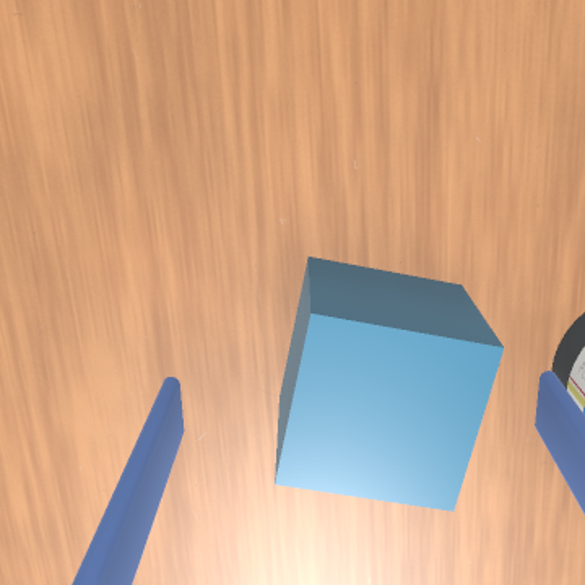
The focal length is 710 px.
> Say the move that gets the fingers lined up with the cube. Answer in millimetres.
Shift 6 mm to the right and 5 mm up.
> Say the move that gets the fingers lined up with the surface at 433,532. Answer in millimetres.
Shift 32 mm to the right and 83 mm down.
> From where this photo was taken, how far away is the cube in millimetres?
About 189 mm.
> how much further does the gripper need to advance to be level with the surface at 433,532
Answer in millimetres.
Around 52 mm forward.
